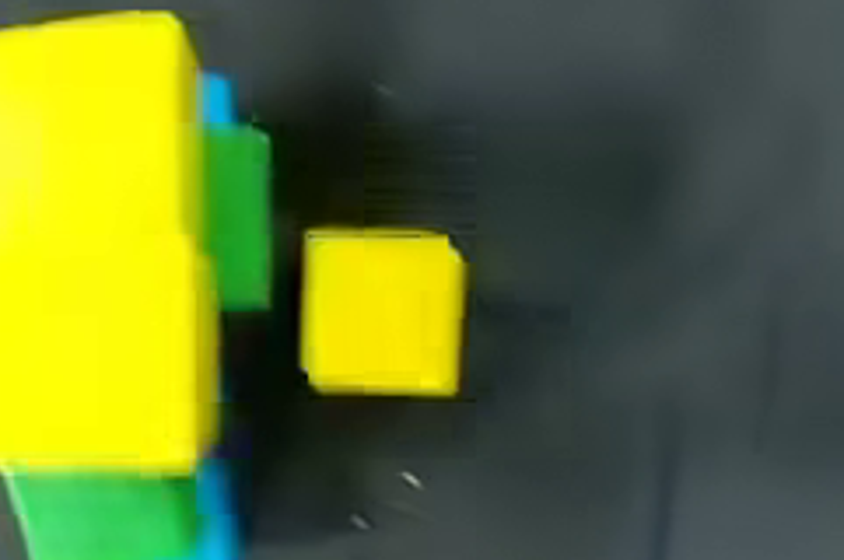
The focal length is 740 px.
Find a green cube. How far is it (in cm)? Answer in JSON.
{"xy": [96, 526], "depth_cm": 12.3}
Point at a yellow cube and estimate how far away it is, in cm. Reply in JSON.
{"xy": [383, 295], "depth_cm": 14.9}
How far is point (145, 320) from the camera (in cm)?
9.1
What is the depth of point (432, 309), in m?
0.150
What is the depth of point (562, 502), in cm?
18.3
